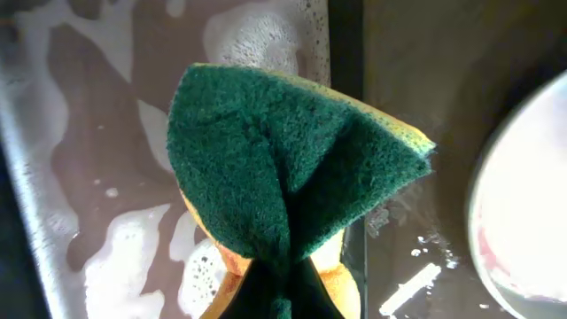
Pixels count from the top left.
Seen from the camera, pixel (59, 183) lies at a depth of 16.1 cm.
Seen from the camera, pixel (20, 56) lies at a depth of 14.5 cm.
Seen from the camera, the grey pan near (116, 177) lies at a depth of 16.3 cm.
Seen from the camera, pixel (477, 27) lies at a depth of 16.9 cm.
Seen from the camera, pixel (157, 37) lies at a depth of 14.9 cm.
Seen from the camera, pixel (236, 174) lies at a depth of 8.7 cm.
